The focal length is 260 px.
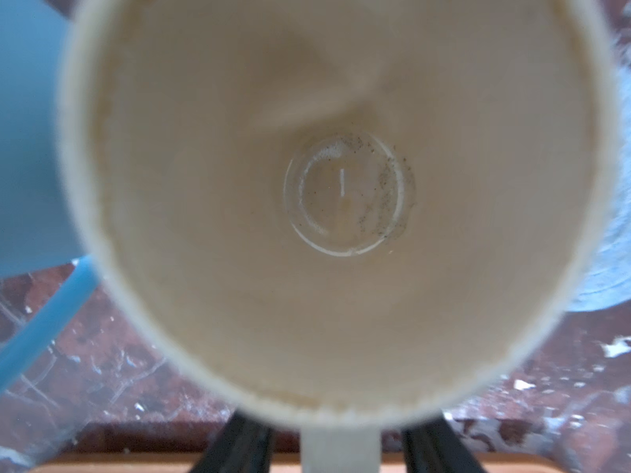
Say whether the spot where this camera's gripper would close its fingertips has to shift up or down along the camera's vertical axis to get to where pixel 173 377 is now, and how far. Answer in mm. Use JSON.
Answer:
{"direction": "down", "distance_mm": 22}

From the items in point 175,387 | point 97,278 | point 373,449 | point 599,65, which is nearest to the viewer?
point 599,65

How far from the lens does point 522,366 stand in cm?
12.8

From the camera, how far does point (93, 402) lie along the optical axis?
0.531 ft

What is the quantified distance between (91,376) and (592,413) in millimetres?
270

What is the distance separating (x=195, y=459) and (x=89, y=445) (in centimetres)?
6.8

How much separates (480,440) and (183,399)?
16.2cm

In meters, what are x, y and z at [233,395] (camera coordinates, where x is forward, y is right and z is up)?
(0.045, -0.013, -0.024)

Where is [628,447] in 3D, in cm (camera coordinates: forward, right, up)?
(12.3, 16.1, -10.1)

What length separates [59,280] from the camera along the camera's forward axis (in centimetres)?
16.0

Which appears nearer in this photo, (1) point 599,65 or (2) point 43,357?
(1) point 599,65

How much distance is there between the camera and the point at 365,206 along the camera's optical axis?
0.406 ft

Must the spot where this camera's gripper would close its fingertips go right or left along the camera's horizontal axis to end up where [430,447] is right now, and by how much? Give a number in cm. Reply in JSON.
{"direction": "right", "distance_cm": 2.0}

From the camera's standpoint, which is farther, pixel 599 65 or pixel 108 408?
pixel 108 408

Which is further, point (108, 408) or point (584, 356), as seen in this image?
point (108, 408)

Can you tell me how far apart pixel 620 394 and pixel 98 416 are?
281mm

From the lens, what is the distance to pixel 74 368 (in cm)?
16.2

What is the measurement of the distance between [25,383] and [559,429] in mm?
294

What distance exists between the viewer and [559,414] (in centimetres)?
12.7

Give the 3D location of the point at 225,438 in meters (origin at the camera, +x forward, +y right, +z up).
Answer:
(0.066, -0.021, -0.045)

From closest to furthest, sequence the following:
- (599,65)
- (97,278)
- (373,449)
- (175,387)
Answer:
(599,65)
(373,449)
(97,278)
(175,387)

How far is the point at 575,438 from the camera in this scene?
0.127 meters

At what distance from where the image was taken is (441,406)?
0.040 metres

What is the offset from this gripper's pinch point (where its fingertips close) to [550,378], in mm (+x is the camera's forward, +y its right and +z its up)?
(33, 114, -18)

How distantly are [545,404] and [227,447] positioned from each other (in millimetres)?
157

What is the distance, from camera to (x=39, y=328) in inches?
3.96

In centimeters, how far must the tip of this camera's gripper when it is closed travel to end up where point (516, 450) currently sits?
11.8
